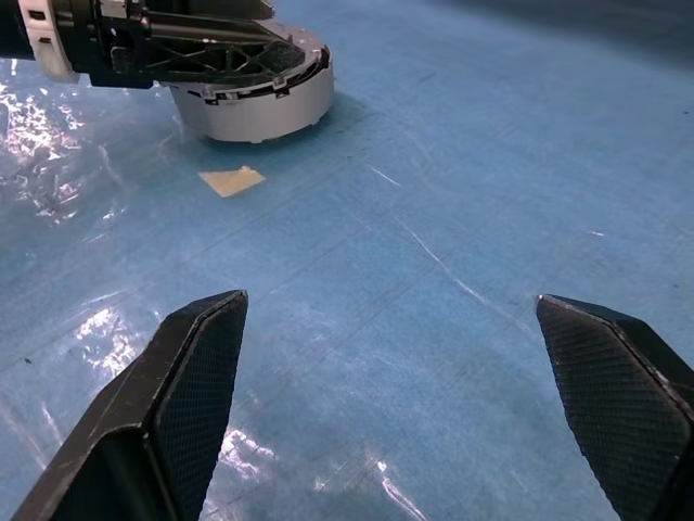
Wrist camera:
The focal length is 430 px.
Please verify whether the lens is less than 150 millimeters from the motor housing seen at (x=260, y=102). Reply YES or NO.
NO
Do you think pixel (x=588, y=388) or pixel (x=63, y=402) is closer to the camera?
The nearer one is pixel (x=588, y=388).
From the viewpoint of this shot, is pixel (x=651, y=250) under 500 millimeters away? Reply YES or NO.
YES
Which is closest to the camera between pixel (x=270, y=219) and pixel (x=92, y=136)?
It's pixel (x=270, y=219).
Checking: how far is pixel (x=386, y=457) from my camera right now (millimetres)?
Somewhere near 133 millimeters.
